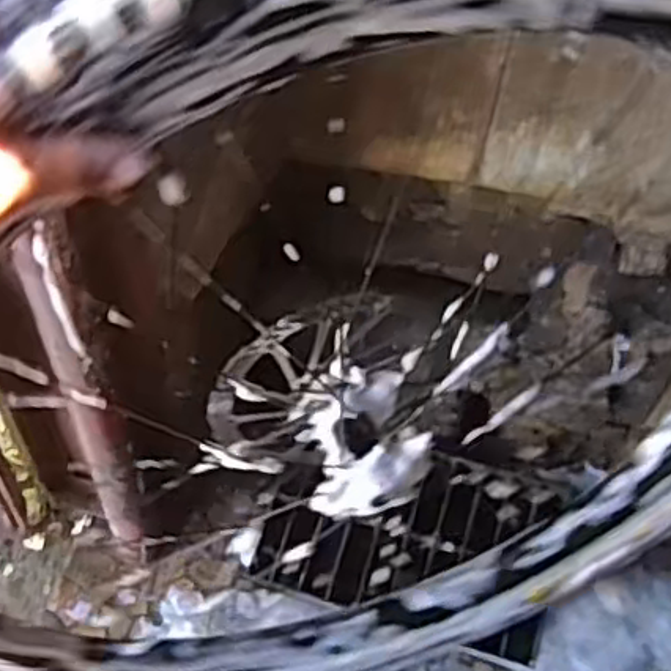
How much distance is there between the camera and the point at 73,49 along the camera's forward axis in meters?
0.34

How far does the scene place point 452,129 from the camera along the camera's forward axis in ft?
2.65

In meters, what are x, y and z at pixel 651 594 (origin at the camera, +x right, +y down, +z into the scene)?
(0.312, 0.263, 0.969)

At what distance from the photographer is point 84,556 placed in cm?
93.1

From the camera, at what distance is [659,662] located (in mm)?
930

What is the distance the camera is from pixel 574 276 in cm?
87.8

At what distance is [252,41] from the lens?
36.0 cm

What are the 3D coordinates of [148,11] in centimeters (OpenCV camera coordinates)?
(-6.6, -11.0, 33.6)

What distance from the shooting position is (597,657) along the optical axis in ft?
3.05

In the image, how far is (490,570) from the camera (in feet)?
2.79

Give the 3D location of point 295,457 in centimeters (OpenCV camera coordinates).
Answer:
(-3.1, 9.1, 69.1)

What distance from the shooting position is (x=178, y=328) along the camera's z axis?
759mm
